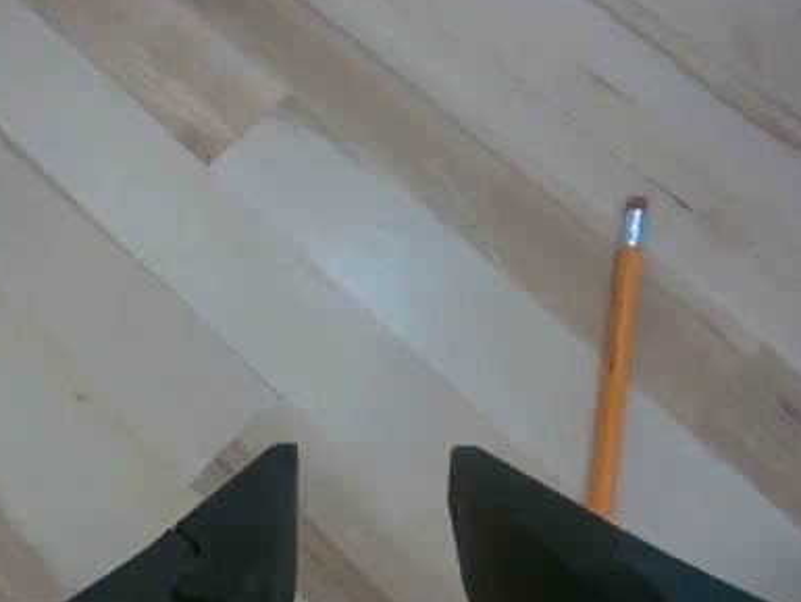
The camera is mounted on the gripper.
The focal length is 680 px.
Q: lateral delta fingertips to the orange pencil seen at [612, 361]
(in cm) A rough figure will do.
A: 10 to the right
Q: With 20 centimetres more along my pointing direction, would I still be short of the orange pencil seen at [612, 361]? Yes or no?
A: No.
